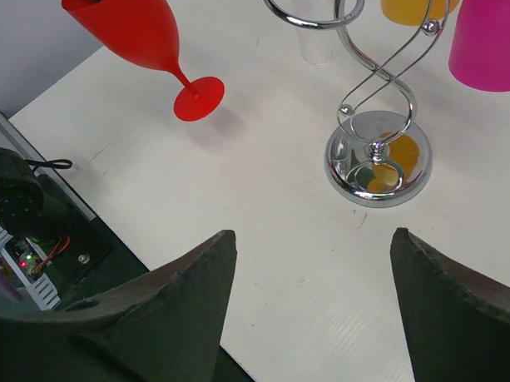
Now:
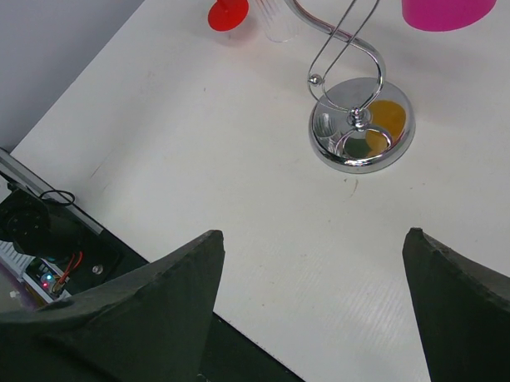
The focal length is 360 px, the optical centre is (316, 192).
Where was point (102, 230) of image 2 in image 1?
[95, 218]
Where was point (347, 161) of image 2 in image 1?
[357, 192]
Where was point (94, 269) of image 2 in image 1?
[80, 257]
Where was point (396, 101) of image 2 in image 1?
[417, 141]
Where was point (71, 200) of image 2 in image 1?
[66, 179]
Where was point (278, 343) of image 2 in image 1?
[262, 367]
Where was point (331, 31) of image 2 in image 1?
[375, 68]
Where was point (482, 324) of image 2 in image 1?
on the gripper
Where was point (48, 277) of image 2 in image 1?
[28, 257]
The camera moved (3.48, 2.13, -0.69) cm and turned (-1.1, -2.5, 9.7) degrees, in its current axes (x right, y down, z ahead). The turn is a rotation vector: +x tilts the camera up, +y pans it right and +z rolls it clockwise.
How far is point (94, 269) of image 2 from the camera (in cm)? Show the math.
In image 1: (80, 257)
Lens distortion: small
Corrected for the turn = (80, 257) rotated by (1.1, 2.5, -9.7) degrees = (116, 285)
Disparity in x = 116 - 94 = 22 px
Pixels from centre = 116 - 316 = -200 px
Depth = (focal length · move right - pixels from centre · move ahead) / disparity = (360 · 3.48 - (-200) · (-0.69)) / 22 = (1252.8 - 138) / 22 = 1114.8 / 22 = 50.7 cm
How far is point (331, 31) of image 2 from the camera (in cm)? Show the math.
In image 1: (375, 68)
Lens distortion: small
Corrected for the turn = (375, 68) rotated by (1.1, 2.5, -9.7) degrees = (369, 50)
Disparity in x = 369 - 331 = 38 px
Pixels from centre = 369 - 316 = 53 px
Depth = (focal length · move right - pixels from centre · move ahead) / disparity = (360 · 3.48 - 53 · (-0.69)) / 38 = (1252.8 - (-36.57)) / 38 = 1289.37 / 38 = 33.9 cm
